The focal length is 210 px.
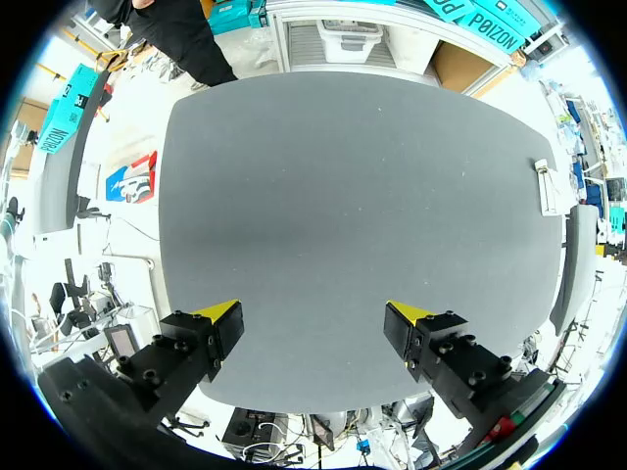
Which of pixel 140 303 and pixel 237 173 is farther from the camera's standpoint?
pixel 140 303

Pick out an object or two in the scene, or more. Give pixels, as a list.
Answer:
- bag (547,186)

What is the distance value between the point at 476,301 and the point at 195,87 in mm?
1781

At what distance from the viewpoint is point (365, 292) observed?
32.2 cm

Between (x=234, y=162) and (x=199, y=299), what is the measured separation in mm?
252

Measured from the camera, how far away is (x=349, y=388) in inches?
12.97

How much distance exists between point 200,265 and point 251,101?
0.312 metres

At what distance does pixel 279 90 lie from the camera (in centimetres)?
31.4

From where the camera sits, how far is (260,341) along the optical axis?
327 mm

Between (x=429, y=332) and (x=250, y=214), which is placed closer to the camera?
(x=429, y=332)

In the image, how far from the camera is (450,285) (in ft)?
1.053

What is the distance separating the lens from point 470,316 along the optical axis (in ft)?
1.059

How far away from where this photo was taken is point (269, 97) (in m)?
0.314

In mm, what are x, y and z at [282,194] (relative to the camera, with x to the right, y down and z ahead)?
(-48, -61, 319)

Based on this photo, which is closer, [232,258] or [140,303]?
[232,258]

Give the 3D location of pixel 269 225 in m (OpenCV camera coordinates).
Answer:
(-0.068, -0.012, 0.320)

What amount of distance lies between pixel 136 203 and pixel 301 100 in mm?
1269

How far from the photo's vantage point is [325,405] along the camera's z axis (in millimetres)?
332
